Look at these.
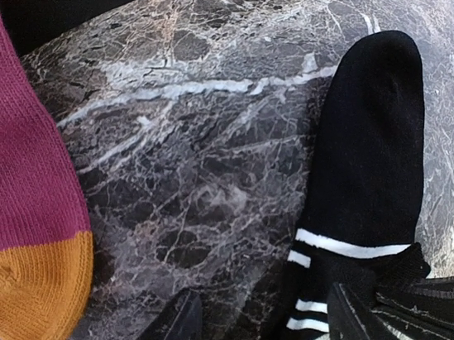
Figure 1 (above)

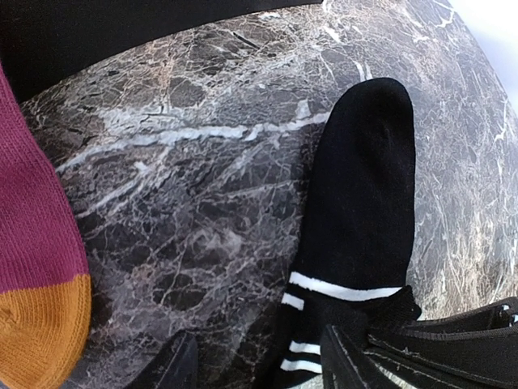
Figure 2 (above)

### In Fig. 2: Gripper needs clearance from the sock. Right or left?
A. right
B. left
B. left

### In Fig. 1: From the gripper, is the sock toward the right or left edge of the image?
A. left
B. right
B. right

